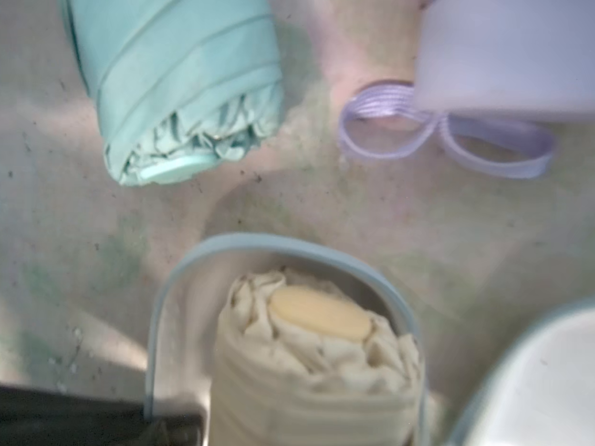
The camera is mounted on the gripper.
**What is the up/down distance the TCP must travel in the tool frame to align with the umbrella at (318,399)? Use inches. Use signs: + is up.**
+1.4

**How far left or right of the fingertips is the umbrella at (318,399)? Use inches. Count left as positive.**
-0.4

